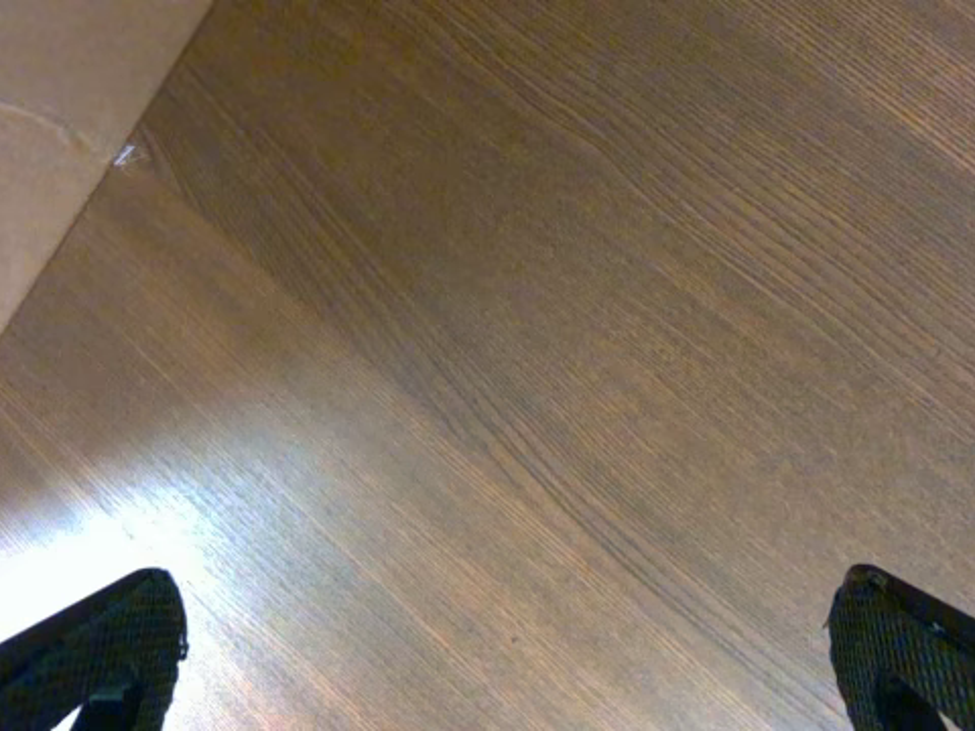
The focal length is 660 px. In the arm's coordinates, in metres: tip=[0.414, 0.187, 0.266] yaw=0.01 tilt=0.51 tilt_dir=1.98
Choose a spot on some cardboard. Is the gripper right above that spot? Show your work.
Cardboard: at (9, 82)
Going straight down, the gripper lands at: (621, 434)
Offset right in the picture ~ -0.331 m
Offset up in the picture ~ 0.192 m
Picture right, in the arm's axes = (cos(yaw), sin(yaw)) = (cos(0.01), sin(0.01)) = (1.000, 0.010)
Picture up, in the arm's axes = (-sin(yaw), cos(yaw)) = (-0.010, 1.000)
Move = offset right * picture right + offset up * picture up = -0.331 * (1.000, 0.010) + 0.192 * (-0.010, 1.000) = (-0.333, 0.189) m
Target = tip + move = (0.414, 0.187) + (-0.333, 0.189) = (0.081, 0.376) m
Length of the move = sqrt((-0.333)**2 + 0.189**2) = 0.383 m
Lined up (within 0.02 m)? 0.383 >= 0.02, so no
